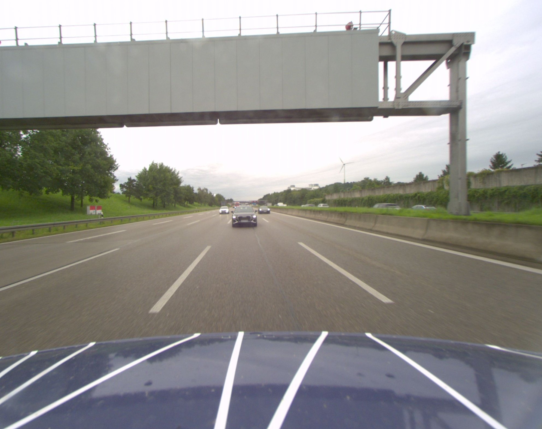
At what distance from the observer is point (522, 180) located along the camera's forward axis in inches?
1424

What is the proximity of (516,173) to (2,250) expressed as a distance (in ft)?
171

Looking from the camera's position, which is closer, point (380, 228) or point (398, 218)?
point (398, 218)

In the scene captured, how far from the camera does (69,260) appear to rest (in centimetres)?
754

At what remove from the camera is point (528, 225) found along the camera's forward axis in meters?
7.00

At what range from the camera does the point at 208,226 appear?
19661mm

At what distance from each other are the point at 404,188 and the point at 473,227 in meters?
57.2

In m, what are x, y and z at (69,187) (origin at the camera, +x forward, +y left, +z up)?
(33.90, 30.54, 4.06)

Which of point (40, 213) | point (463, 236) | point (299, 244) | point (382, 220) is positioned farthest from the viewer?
point (40, 213)

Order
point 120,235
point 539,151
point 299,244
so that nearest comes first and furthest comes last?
point 299,244 → point 120,235 → point 539,151

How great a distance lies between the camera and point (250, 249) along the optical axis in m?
9.26

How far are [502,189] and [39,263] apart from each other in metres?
49.5

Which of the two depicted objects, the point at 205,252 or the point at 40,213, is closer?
the point at 205,252

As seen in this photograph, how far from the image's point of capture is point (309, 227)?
17.2 meters

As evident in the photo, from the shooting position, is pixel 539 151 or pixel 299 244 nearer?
pixel 299 244

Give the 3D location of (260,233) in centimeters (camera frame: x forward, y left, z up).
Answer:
(1395, 71, -108)

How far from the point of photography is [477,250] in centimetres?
771

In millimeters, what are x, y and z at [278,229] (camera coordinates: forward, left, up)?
(16106, -328, -964)

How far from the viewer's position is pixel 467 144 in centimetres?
1057

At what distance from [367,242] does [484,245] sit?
3.40m

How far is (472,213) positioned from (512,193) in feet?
114

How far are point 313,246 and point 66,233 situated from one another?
16.7m

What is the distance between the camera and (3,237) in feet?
39.4
